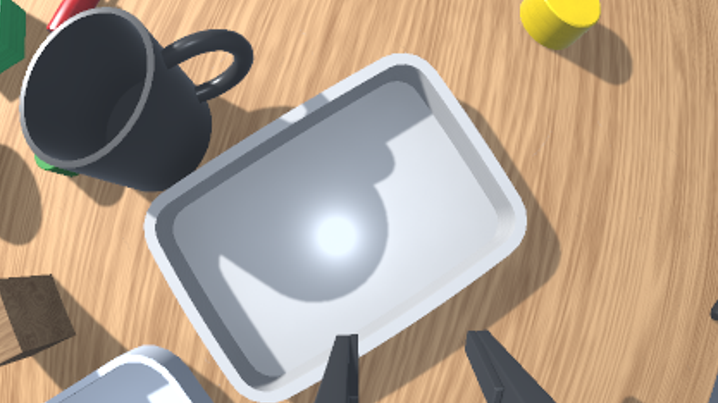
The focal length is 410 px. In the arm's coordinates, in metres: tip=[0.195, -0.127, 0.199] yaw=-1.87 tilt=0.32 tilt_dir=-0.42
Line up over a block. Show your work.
Block: at (12, 321)
Going straight down, the gripper lands at: (376, 293)
Gap right in the image ~ -0.193 m
Gap up in the image ~ -0.022 m
Image right, in the arm's axes = (cos(yaw), sin(yaw)) = (cos(-1.87), sin(-1.87)) = (-0.295, -0.956)
Image up, in the arm's axes = (-sin(yaw), cos(yaw)) = (0.956, -0.295)
Move = gap right * image right + gap up * image up = -0.193 * (-0.295, -0.956) + (-0.022) * (0.956, -0.295) = (0.036, 0.191) m
Target = tip + move = (0.195, -0.127) + (0.036, 0.191) = (0.231, 0.064) m
Distance to move = sqrt(0.036**2 + 0.191**2) = 0.194 m
Already lined up (within 0.02 m)? 0.194 >= 0.02, so no
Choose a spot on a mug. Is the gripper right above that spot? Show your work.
Mug: at (107, 88)
Going straight down, the gripper lands at: (376, 293)
Gap right in the image ~ -0.156 m
Gap up in the image ~ 0.111 m
Image right, in the arm's axes = (cos(yaw), sin(yaw)) = (cos(-1.87), sin(-1.87)) = (-0.295, -0.956)
Image up, in the arm's axes = (-sin(yaw), cos(yaw)) = (0.956, -0.295)
Move = gap right * image right + gap up * image up = -0.156 * (-0.295, -0.956) + 0.111 * (0.956, -0.295) = (0.152, 0.116) m
Target = tip + move = (0.195, -0.127) + (0.152, 0.116) = (0.347, -0.011) m
Distance to move = sqrt(0.152**2 + 0.116**2) = 0.191 m
Lined up (within 0.02 m)? 0.191 >= 0.02, so no
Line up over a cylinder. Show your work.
Cylinder: at (560, 9)
Going straight down, the gripper lands at: (376, 293)
Gap right in the image ~ 0.108 m
Gap up in the image ~ 0.159 m
Image right, in the arm's axes = (cos(yaw), sin(yaw)) = (cos(-1.87), sin(-1.87)) = (-0.295, -0.956)
Image up, in the arm's axes = (-sin(yaw), cos(yaw)) = (0.956, -0.295)
Move = gap right * image right + gap up * image up = 0.108 * (-0.295, -0.956) + 0.159 * (0.956, -0.295) = (0.120, -0.150) m
Target = tip + move = (0.195, -0.127) + (0.120, -0.150) = (0.315, -0.277) m
Distance to move = sqrt(0.120**2 + (-0.150)**2) = 0.192 m
Already lined up (within 0.02 m)? 0.192 >= 0.02, so no
